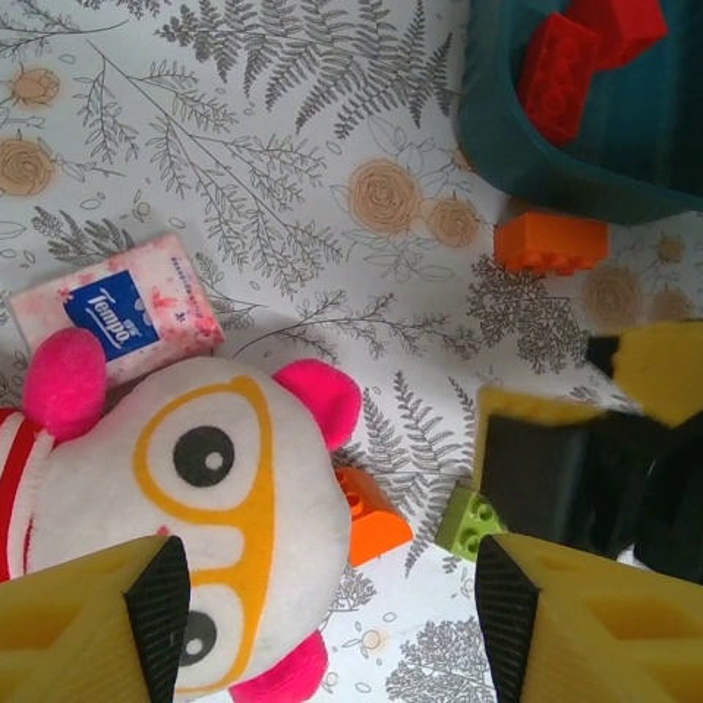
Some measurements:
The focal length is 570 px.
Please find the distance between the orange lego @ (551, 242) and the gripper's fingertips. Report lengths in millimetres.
240 mm.

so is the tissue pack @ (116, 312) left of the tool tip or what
Yes.

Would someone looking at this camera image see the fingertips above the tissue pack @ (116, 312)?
No.

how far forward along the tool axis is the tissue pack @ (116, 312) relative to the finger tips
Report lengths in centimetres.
15 cm.

